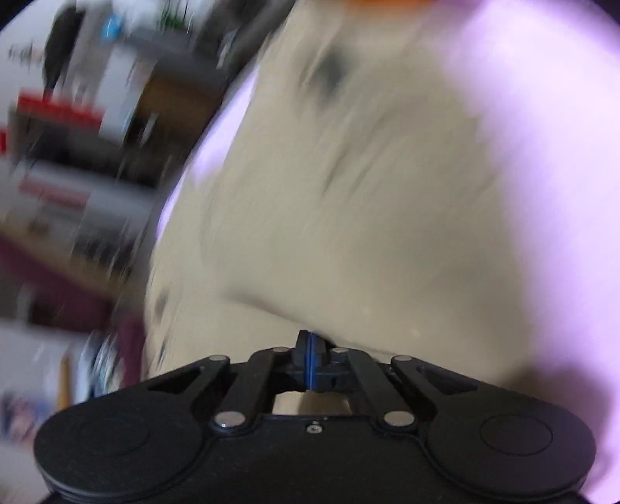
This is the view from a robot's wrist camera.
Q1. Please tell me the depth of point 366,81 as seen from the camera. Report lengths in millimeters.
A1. Approximately 163 mm.

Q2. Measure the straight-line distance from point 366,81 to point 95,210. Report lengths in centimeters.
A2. Approximately 385.3 cm.

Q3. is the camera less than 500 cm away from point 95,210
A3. Yep.

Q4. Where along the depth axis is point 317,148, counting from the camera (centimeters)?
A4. Approximately 18.6 cm.

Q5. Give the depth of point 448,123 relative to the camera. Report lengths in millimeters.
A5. Approximately 122 mm.

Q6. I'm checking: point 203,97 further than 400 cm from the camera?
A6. Nope.

